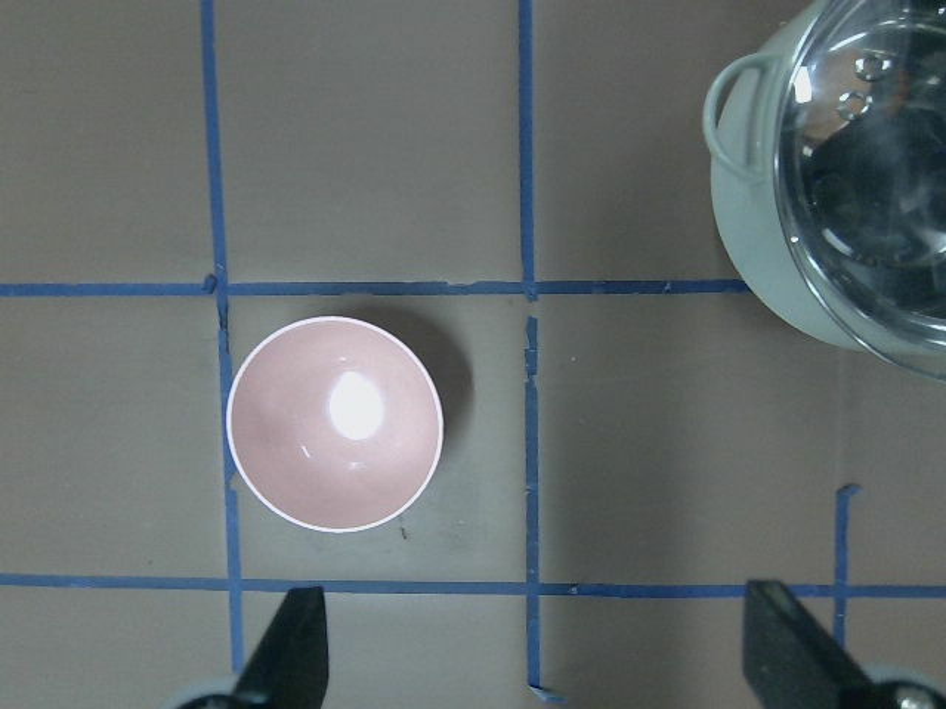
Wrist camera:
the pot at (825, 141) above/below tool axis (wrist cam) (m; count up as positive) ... 0.17
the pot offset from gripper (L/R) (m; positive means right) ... 0.22
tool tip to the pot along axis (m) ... 0.33
